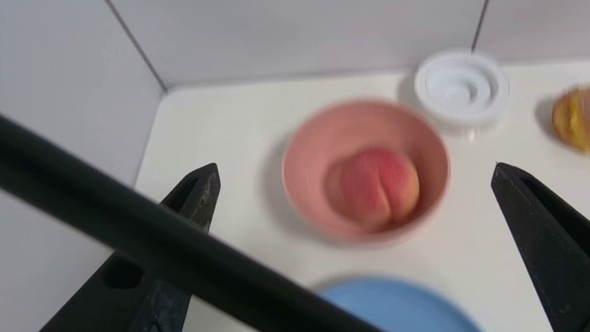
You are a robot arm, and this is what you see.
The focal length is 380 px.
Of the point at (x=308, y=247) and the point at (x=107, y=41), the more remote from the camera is the point at (x=107, y=41).
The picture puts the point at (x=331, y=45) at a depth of 46.4 centimetres.
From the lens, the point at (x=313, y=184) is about 39.5 centimetres away.
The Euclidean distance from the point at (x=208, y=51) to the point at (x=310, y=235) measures 26.3 centimetres.
